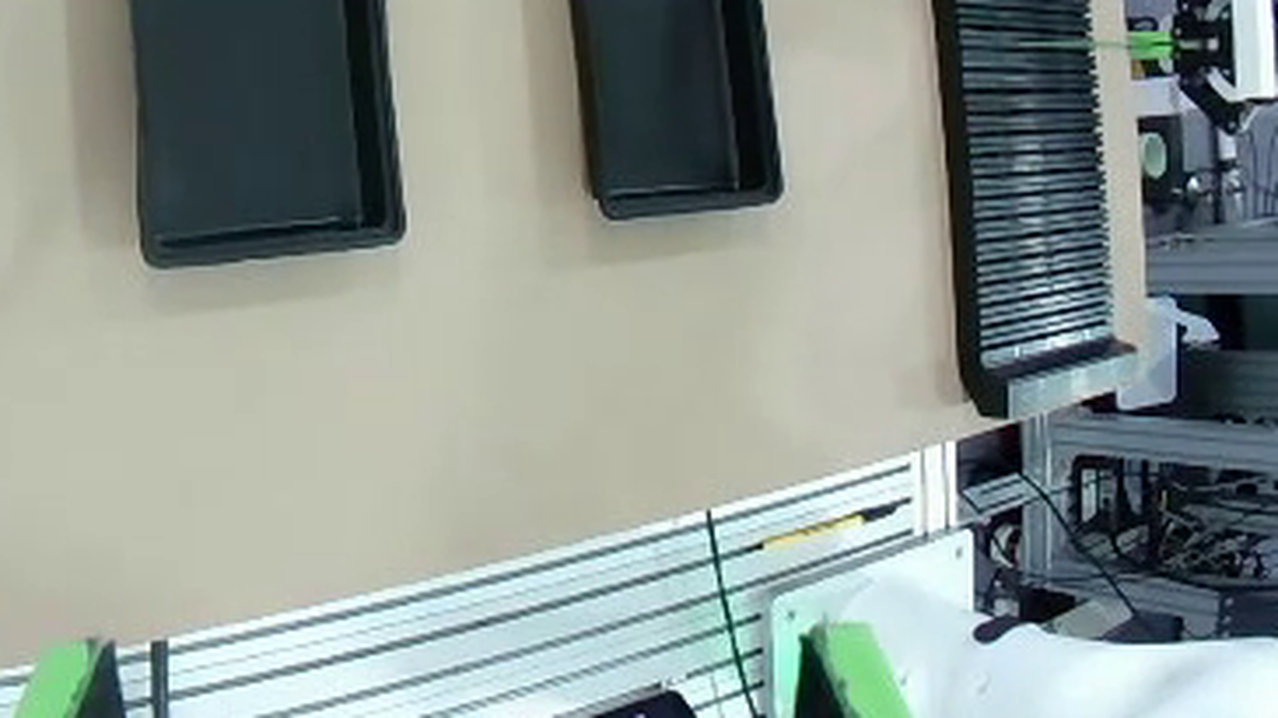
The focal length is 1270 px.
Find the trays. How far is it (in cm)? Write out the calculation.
Position in the image: (257, 68)
Edge pixels: (136, 75), (387, 54)
Size in the image = sqrt((387 - 136)**2 + (75 - 54)**2) = 252 px
True size ~ 13.0 cm
Distance = focal length * true size / size in the image = 1270 * 13.0 / 252 = 65.5 cm
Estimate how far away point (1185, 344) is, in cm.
202.3
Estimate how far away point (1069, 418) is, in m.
1.97
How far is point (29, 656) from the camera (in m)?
0.59
